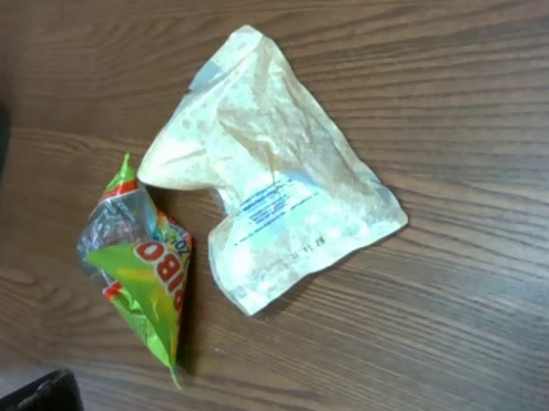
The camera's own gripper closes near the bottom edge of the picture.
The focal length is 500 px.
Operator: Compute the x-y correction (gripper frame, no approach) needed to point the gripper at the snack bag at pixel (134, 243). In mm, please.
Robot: 150 millimetres left and 114 millimetres down
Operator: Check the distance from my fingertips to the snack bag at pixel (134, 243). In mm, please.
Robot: 338 millimetres
